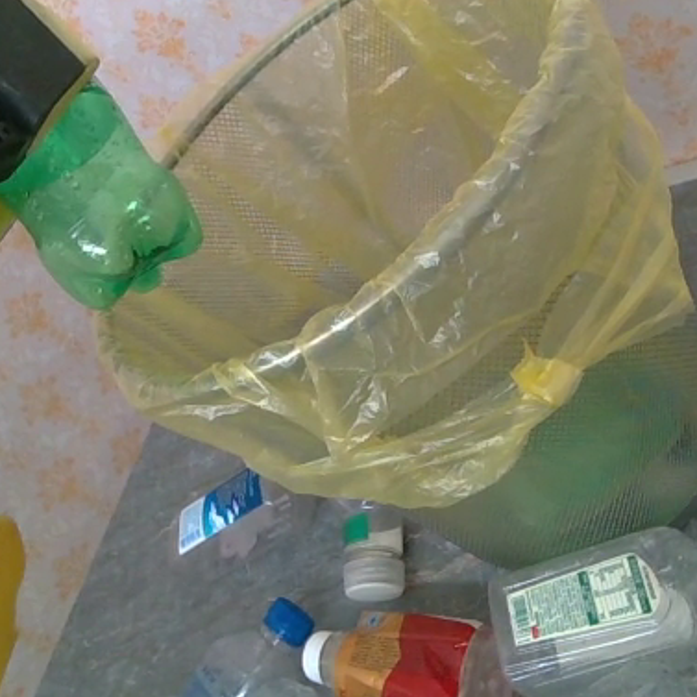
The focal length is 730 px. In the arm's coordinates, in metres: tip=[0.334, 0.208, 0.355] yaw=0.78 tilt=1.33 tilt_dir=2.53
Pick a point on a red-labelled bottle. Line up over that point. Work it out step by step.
Red-labelled bottle: pixel (407, 668)
Spot straight below the gripper: below the picture
Error right in the picture ≈ -0.182 m
Error up in the picture ≈ 0.097 m
Picture right, in the arm's axes = (cos(yaw), sin(yaw)) = (cos(0.78), sin(0.78)) = (0.711, 0.703)
Picture up, in the arm's axes = (-sin(yaw), cos(yaw)) = (-0.703, 0.711)
Move = error right × picture right + error up × picture up = -0.182 × (0.711, 0.703) + 0.097 × (-0.703, 0.711) = (-0.198, -0.059) m
New position = tip + move = (0.334, 0.208) + (-0.198, -0.059) = (0.136, 0.149) m
Distance to move = √((-0.198)² + (-0.059)²) = 0.207 m
Lined up before the move (within 0.02 m)? 0.207 ≥ 0.02, so no
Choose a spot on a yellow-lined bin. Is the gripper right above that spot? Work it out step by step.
Yellow-lined bin: pixel (601, 213)
Spot straight below the gripper: below the picture
Error right in the picture ≈ 0.023 m
Error up in the picture ≈ 0.154 m
Picture right, in the arm's axes = (cos(yaw), sin(yaw)) = (cos(0.78), sin(0.78)) = (0.711, 0.703)
Picture up, in the arm's axes = (-sin(yaw), cos(yaw)) = (-0.703, 0.711)
Move = error right × picture right + error up × picture up = 0.023 × (0.711, 0.703) + 0.154 × (-0.703, 0.711) = (-0.092, 0.126) m
New position = tip + move = (0.334, 0.208) + (-0.092, 0.126) = (0.242, 0.334) m
Distance to move = √((-0.092)² + 0.126²) = 0.156 m
Lined up (within 0.02 m)? 0.156 ≥ 0.02, so no
